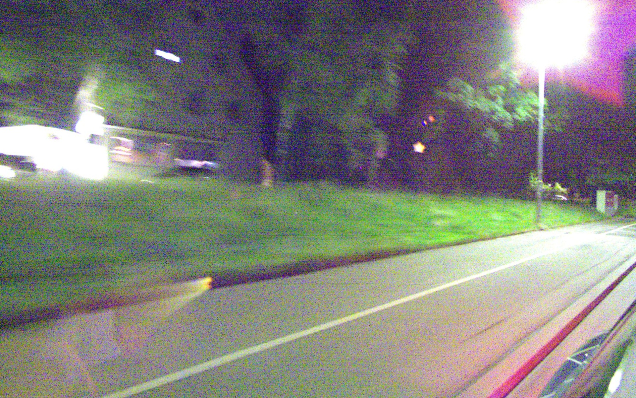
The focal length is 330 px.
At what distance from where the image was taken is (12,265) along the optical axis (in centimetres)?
401

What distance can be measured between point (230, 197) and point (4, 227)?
13.9 feet

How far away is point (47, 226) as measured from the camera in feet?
17.6

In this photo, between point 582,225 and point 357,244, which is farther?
point 582,225

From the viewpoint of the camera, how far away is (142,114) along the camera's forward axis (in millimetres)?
18267

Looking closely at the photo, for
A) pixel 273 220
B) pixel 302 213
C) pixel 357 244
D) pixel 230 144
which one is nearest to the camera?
pixel 357 244

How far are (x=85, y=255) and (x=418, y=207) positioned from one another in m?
10.2

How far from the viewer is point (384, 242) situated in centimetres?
710

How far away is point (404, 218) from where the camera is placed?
10.2m

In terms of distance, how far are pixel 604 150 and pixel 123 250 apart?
32.5 m

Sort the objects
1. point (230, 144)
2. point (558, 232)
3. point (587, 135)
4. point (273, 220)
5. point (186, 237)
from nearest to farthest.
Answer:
point (186, 237) → point (273, 220) → point (558, 232) → point (230, 144) → point (587, 135)

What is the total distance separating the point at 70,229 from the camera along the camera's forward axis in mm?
5173

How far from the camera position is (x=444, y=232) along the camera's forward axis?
970 cm

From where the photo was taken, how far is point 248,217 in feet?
24.9

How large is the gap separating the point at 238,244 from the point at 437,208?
28.7 feet

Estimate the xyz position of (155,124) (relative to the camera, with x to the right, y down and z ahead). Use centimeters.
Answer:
(-902, -387, 1869)

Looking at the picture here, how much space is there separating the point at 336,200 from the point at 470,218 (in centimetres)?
576

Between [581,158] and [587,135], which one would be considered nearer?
[587,135]

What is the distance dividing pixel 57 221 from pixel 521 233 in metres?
13.5

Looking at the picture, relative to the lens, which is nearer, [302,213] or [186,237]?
[186,237]

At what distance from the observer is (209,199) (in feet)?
24.7

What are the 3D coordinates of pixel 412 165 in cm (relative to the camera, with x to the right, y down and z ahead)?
(545, -160, 1814)

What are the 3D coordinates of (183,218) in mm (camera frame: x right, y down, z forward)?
(-2547, 437, 6446)
